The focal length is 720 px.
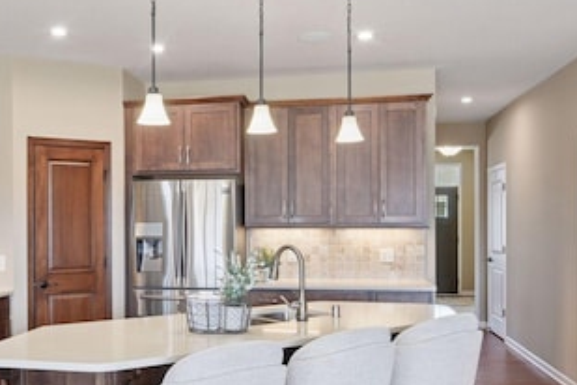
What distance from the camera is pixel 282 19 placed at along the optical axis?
473 centimetres

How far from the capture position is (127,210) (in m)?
5.88

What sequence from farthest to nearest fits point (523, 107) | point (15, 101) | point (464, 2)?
point (523, 107)
point (15, 101)
point (464, 2)

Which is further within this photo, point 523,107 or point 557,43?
point 523,107

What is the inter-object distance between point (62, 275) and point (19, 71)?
5.42 ft

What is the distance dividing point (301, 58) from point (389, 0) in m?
1.48

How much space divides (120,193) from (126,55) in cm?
114

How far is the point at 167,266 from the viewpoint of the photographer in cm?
571

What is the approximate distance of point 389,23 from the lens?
193 inches

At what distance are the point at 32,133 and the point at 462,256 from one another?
9.02 m

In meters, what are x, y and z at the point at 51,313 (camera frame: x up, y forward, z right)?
(-0.96, 5.48, -1.89)

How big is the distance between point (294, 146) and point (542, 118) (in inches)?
100

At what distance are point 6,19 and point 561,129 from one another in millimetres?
4676

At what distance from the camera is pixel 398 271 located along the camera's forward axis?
6.28 meters

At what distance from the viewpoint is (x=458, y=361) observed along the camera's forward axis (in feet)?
11.0

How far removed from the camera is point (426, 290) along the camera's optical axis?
5.74 meters

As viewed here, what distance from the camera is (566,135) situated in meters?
6.44

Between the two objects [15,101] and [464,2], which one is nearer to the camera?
[464,2]

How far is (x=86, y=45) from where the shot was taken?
17.1 ft

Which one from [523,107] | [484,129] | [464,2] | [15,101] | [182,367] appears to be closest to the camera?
[182,367]

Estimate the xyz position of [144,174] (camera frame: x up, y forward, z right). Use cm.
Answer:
(15, 592, -121)

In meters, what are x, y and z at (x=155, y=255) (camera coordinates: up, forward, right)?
(-0.51, 5.74, -1.08)

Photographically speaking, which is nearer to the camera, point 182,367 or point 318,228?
point 182,367
